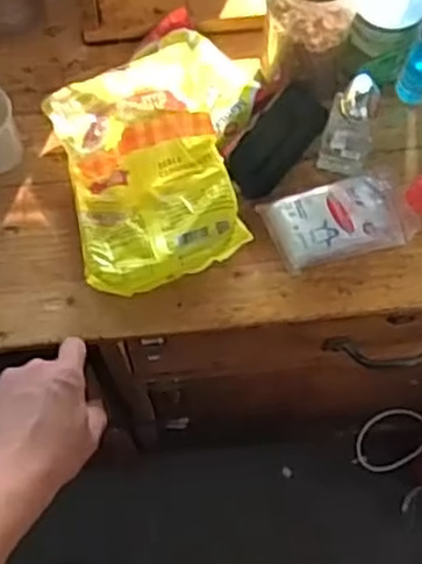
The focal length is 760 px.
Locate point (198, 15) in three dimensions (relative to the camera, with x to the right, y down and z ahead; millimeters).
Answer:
(-12, -252, 722)

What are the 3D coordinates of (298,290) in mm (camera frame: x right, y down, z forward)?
(74, 7, 642)

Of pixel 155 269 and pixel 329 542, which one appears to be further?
pixel 329 542

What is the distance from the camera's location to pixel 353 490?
1.361 m

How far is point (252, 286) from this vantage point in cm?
64.4

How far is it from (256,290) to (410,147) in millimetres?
202

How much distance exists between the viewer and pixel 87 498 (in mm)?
1312

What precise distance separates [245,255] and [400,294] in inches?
5.28

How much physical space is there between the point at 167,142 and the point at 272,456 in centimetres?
91.2

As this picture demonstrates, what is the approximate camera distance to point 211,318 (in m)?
0.632

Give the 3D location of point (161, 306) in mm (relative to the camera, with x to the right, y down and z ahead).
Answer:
(-42, 21, 637)

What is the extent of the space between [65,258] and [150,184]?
9.8cm

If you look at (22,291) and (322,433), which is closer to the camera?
(22,291)

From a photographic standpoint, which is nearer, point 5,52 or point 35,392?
point 35,392

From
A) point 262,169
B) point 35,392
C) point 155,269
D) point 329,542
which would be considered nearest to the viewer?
point 35,392

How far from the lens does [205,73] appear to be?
682mm

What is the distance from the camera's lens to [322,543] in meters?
1.351

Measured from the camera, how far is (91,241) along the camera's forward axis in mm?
630

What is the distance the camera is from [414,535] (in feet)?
4.307

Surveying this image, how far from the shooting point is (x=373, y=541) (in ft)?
4.363

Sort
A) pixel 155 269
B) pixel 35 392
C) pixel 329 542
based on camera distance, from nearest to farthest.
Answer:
pixel 35 392 < pixel 155 269 < pixel 329 542

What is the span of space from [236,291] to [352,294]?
9.8 cm

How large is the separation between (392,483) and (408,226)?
81.8 centimetres
